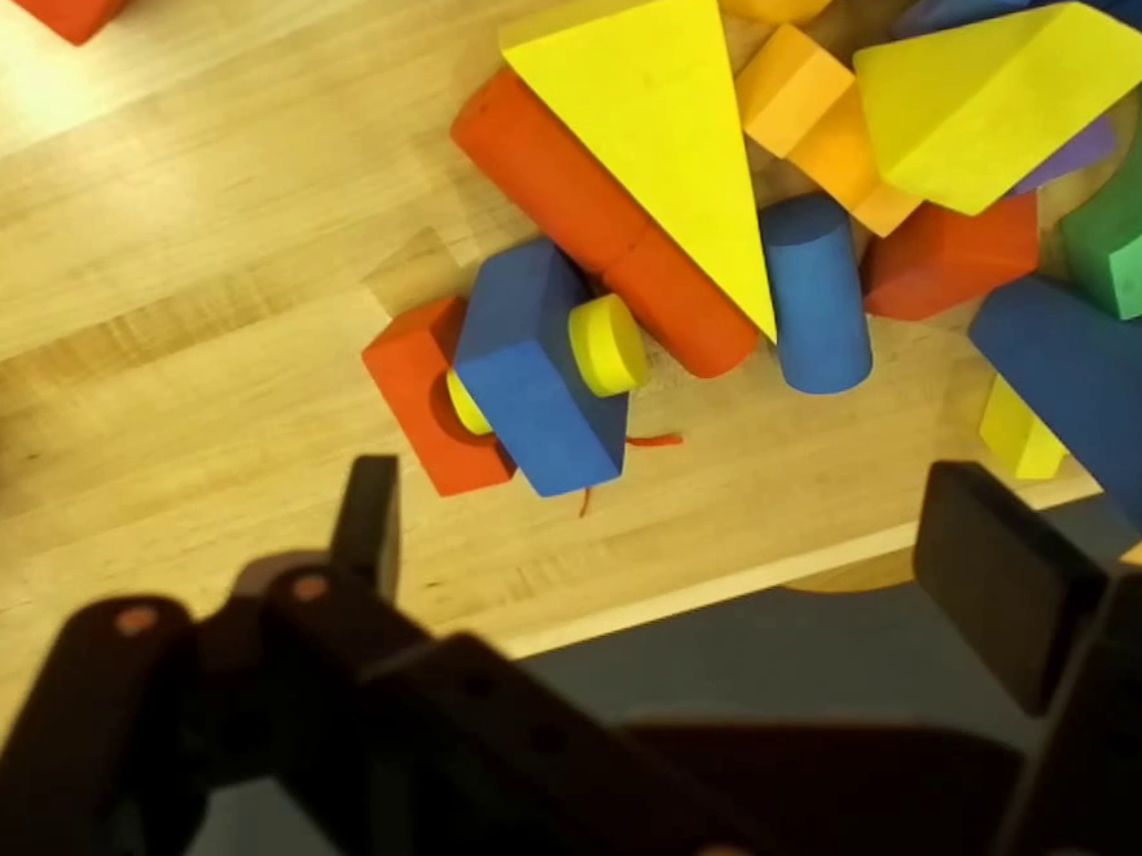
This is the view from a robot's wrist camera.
(1) Planning a pinch grasp on the blue shaft near x=820, y=307: how wide is it? Answer in millimetres. Answer in JSON.
Solution: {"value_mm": 34}
(2) Give the depth of the table near x=174, y=468 relative to the camera. Answer in millimetres. Answer in JSON.
Solution: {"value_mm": 480}
(3) dist the blue shaft near x=820, y=307 to the table near x=174, y=468? Answer in millimetres. Answer in JSON.
Solution: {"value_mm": 317}
(4) How long do you think the blue shaft near x=820, y=307 is? Answer in millimetres. Answer in JSON.
Solution: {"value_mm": 84}
